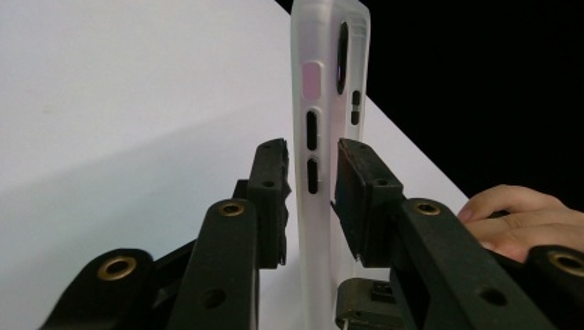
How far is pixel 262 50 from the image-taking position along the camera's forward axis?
41.4 cm

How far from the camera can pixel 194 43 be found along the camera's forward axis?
34.6cm

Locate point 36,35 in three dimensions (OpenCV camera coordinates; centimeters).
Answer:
(-21.1, -10.8, 24.6)

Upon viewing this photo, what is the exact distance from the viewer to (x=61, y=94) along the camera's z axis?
0.750ft

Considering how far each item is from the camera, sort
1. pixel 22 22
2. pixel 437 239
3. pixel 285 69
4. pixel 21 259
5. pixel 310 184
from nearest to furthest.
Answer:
pixel 437 239
pixel 310 184
pixel 21 259
pixel 22 22
pixel 285 69

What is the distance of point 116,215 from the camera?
0.201m

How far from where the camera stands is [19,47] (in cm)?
23.2

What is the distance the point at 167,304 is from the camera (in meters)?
0.061

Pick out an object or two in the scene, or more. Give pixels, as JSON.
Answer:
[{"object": "case", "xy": [329, 138]}]

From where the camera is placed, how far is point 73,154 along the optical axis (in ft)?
0.685

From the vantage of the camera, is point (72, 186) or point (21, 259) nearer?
point (21, 259)

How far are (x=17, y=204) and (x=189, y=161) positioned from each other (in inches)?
4.42

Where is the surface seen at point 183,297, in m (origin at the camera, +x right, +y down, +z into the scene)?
(-0.017, 0.021, 0.047)

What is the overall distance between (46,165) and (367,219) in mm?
217

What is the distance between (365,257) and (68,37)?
0.312 metres

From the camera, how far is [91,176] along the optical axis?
0.678 ft

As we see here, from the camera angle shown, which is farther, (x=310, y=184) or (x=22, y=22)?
(x=22, y=22)

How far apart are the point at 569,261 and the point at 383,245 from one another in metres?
0.038
